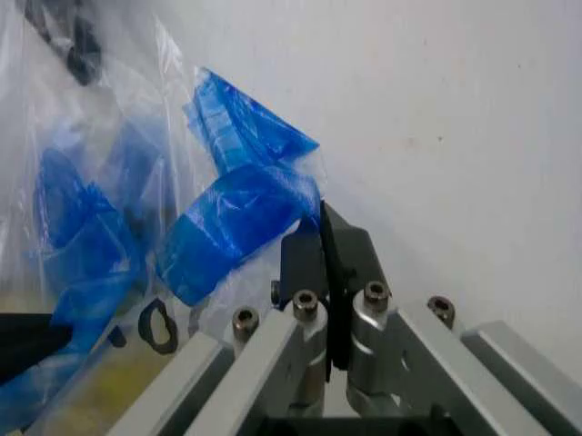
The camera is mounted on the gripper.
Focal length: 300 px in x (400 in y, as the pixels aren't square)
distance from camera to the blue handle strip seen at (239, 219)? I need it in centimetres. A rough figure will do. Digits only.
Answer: 12
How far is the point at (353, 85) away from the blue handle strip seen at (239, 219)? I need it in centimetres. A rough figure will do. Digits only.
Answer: 12
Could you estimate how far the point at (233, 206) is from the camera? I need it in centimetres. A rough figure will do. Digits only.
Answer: 12
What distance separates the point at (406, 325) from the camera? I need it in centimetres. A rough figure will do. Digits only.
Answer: 7
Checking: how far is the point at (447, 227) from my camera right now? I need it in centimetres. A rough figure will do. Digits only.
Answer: 21
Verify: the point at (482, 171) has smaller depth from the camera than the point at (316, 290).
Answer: no
